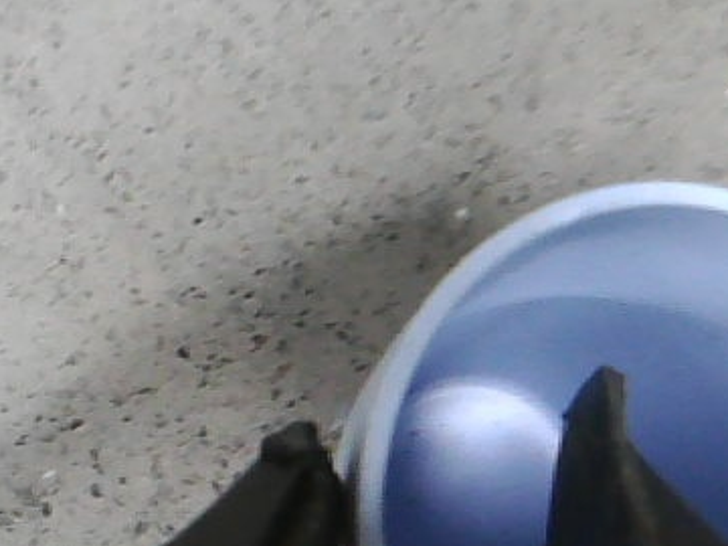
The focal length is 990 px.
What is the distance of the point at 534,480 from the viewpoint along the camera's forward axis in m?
0.191

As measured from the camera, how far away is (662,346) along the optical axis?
0.515 ft

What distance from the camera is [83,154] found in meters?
0.232

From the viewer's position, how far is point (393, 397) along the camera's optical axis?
0.376ft

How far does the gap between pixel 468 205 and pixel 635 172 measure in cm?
4.1

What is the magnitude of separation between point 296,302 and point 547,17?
9.1cm

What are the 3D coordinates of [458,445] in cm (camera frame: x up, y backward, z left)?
(-3.4, -19.2, -1.8)

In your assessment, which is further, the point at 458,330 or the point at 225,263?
the point at 225,263

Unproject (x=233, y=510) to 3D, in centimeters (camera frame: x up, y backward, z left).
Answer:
(-2.2, -9.4, 1.2)

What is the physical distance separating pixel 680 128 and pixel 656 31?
25 millimetres

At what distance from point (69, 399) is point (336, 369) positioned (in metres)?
0.057

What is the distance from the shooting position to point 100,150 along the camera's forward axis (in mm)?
232

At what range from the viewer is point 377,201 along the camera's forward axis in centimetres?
22.8

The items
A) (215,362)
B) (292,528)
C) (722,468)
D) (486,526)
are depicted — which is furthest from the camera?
(215,362)

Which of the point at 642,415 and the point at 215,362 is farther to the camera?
the point at 215,362

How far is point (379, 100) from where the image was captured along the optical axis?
0.233 m

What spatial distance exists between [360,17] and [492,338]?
0.097m

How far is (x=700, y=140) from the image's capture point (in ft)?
0.750

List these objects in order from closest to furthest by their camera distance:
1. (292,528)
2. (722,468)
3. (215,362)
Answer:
(292,528) → (722,468) → (215,362)

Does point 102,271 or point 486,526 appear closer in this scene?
point 486,526

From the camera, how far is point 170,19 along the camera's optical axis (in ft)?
0.778

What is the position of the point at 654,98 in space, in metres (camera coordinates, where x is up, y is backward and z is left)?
(0.042, -0.231, -0.069)

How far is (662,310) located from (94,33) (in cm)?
15.1
